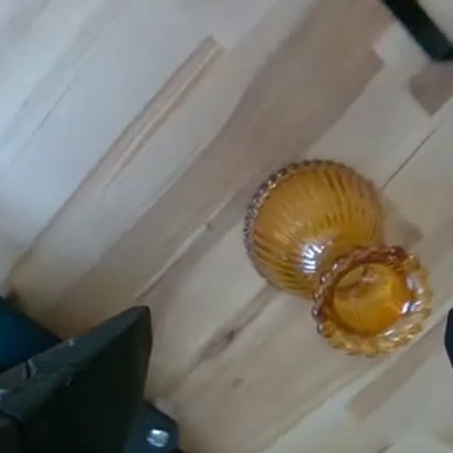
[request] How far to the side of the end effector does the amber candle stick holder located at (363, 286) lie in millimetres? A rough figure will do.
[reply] It comes to 24 millimeters right.
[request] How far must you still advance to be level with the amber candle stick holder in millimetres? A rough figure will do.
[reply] About 37 millimeters along the axis.
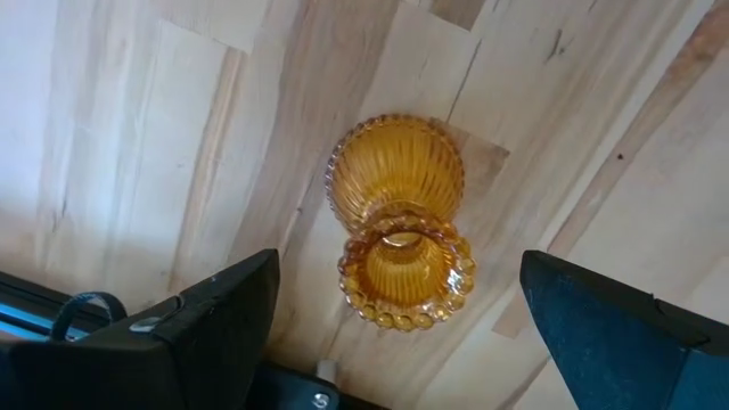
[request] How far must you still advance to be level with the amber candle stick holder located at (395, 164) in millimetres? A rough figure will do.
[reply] About 49 millimeters along the axis.
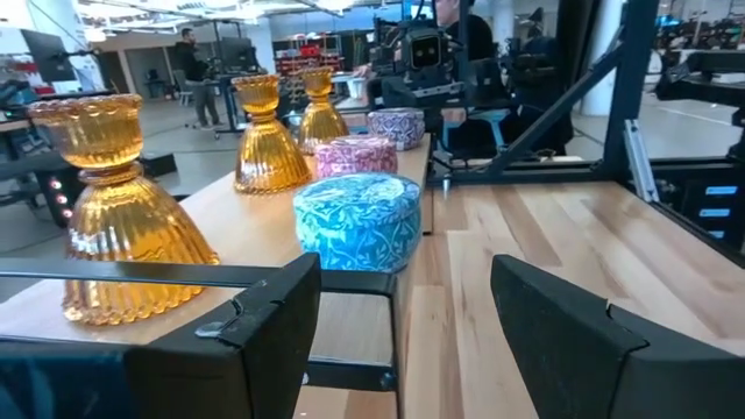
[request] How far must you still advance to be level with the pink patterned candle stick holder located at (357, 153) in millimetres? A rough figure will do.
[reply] About 164 millimeters along the axis.
